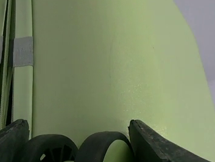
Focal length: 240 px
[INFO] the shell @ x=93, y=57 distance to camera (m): 0.19
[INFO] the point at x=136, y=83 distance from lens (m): 0.20
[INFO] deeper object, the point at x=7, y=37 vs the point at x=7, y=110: point at x=7, y=37
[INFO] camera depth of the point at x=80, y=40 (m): 0.20
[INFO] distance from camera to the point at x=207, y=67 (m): 0.96
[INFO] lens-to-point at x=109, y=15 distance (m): 0.21
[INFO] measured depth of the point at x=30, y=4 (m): 0.23
